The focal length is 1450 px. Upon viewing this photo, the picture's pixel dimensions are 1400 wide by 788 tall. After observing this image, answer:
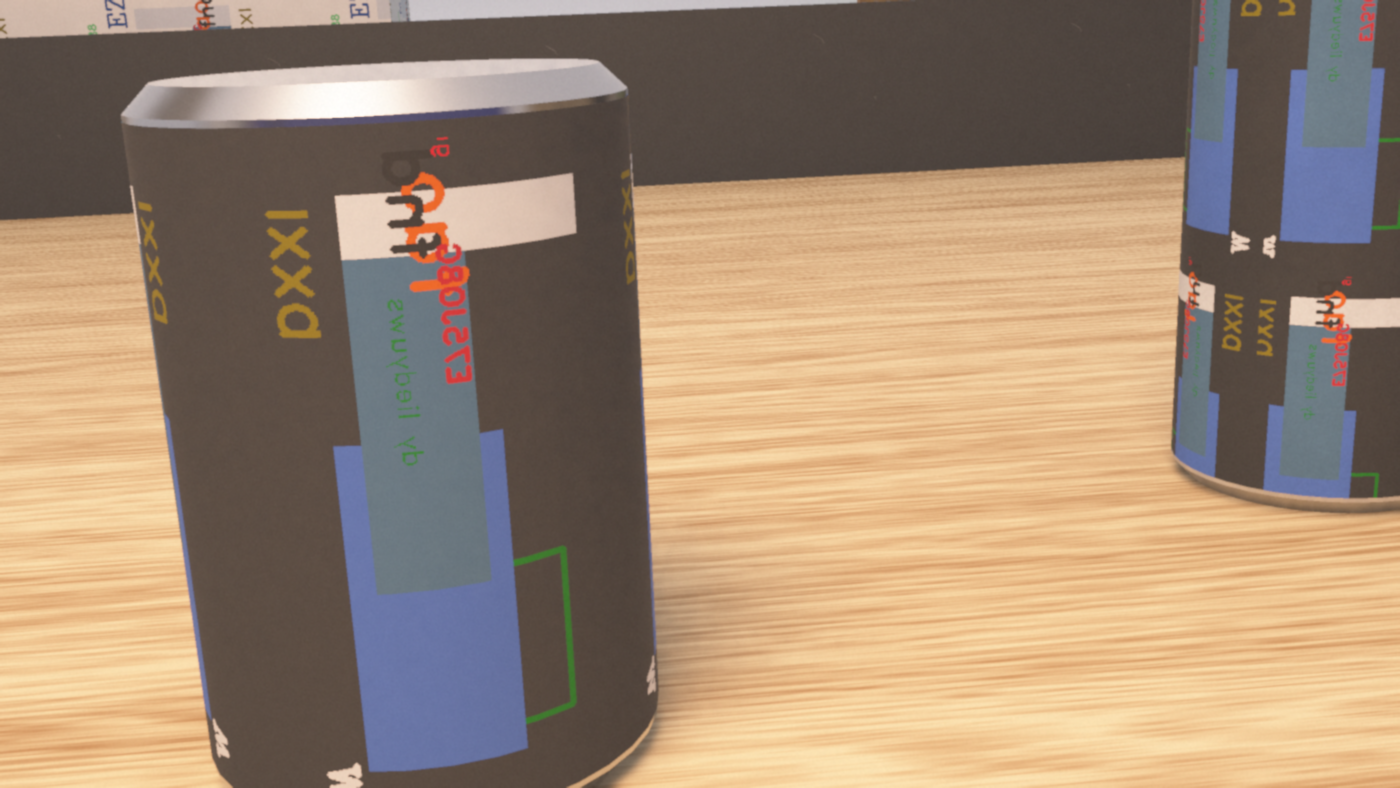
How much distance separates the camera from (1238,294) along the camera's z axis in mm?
327

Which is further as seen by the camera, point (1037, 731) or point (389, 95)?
point (1037, 731)

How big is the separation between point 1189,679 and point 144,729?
0.600ft

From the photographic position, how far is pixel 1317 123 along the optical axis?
30.7 centimetres

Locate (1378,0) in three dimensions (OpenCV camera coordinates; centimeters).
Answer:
(13.9, -8.1, 29.7)

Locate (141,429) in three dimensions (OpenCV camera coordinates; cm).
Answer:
(-16.9, 1.1, 43.7)

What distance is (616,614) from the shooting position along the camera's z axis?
22.1 cm

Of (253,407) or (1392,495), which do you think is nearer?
(253,407)

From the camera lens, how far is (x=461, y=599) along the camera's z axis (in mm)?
203

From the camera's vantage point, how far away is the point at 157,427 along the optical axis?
43.9cm

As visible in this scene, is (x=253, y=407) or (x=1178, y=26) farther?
(x=1178, y=26)

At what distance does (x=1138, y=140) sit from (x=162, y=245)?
0.890 meters

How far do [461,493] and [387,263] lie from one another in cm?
3.3

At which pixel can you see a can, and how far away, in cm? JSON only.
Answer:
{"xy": [404, 417], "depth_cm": 19.4}

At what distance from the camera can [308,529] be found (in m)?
0.199

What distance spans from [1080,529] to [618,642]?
14.3 centimetres

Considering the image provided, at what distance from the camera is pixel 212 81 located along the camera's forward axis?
20.6cm

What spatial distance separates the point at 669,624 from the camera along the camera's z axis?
0.937ft
